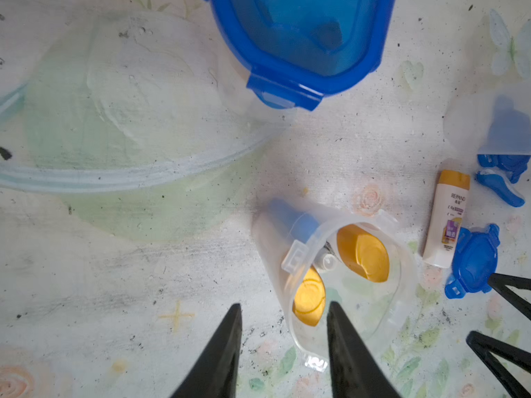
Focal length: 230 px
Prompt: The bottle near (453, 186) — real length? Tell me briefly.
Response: About 118 mm, I think.

